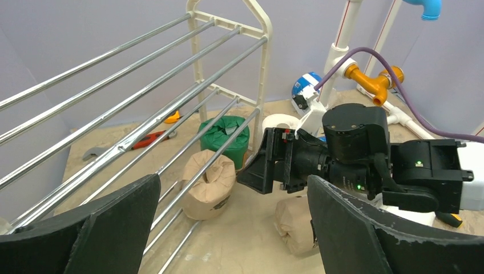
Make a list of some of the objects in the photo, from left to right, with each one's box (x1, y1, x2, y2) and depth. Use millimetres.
white metal rack: [0, 0, 272, 230]; 266 mm
yellow tool: [164, 110, 181, 124]; 771 mm
brown paper bag: [181, 150, 236, 220]; 458 mm
green plastic bag: [199, 116, 250, 170]; 540 mm
brown paper bag: [275, 195, 318, 254]; 472 mm
white plastic pipe: [320, 0, 362, 107]; 470 mm
orange pipe fitting: [345, 64, 404, 106]; 433 mm
white plastic pipe: [364, 0, 402, 75]; 740 mm

